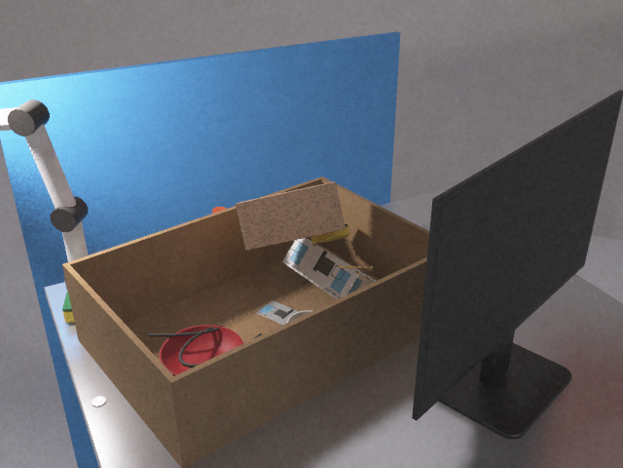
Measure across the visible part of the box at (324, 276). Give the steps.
Physical span ≈ 7.0 cm
Edge pixels: (318, 287), (337, 257)
Span in the image = √((337 - 318)² + (287 - 257)²) = 36 px
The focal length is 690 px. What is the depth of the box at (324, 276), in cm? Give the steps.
Depth = focal length × physical span / span in the image = 690 × 7.0 / 36 = 134.2 cm
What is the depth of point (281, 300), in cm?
141.7
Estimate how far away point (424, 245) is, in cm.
133.7
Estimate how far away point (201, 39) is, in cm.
385.8
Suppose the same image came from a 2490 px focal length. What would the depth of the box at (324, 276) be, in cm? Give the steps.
Depth = focal length × physical span / span in the image = 2490 × 7.0 / 36 = 484.2 cm
